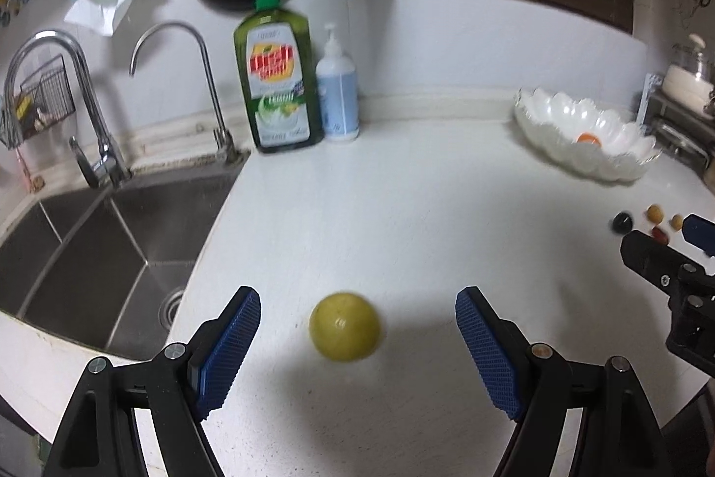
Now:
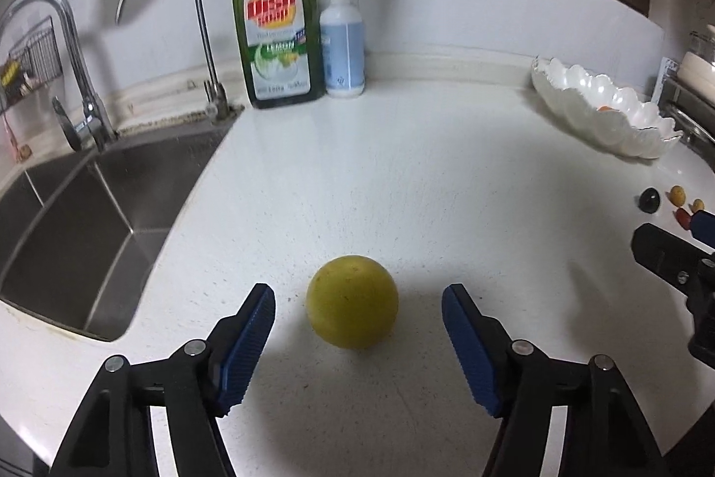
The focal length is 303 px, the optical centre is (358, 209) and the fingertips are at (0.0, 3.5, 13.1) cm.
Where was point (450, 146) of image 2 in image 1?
[439, 181]
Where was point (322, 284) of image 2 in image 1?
[322, 309]
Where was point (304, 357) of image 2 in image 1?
[310, 370]
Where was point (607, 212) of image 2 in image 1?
[587, 234]
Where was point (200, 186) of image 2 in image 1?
[215, 228]
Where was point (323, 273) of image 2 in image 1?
[324, 300]
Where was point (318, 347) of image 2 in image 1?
[321, 362]
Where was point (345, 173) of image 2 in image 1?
[343, 215]
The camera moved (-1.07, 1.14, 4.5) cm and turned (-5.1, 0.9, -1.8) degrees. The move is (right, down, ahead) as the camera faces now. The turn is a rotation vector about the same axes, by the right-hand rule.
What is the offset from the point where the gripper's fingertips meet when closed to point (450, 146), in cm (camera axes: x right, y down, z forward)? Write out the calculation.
In image 1: (439, 181)
Lens distortion: too large to triangulate
Depth by eye ≈ 30.5 cm
Right of the camera ≈ 9.7 cm
Down from the camera ≈ -6.6 cm
Offset = (right, down, depth) − fingertips = (9.7, -6.6, 30.5) − (0.0, 3.5, 13.1) = (9.7, -10.1, 17.4) cm
Between the fingers? no
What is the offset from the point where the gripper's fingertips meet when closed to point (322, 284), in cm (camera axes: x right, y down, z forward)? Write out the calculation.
In image 1: (322, 309)
Lens distortion: small
With the camera's turn undone = (322, 309) rotated by (5.1, -0.9, 1.8) degrees = (315, 279)
Disparity in x = 315 − 322 = -7 px, too small to triangulate
Depth by eye ≈ 13.7 cm
Right of the camera = (x − centre x) × depth / focal length = (322 − 358) × 13.7 / 303 = -1.6 cm
Down from the camera = (y − centre y) × depth / focal length = (284 − 209) × 13.7 / 303 = 3.4 cm
Offset = (right, down, depth) − fingertips = (-1.6, 3.4, 13.7) − (0.0, 3.5, 13.1) = (-1.6, -0.1, 0.6) cm
Between the fingers? maybe
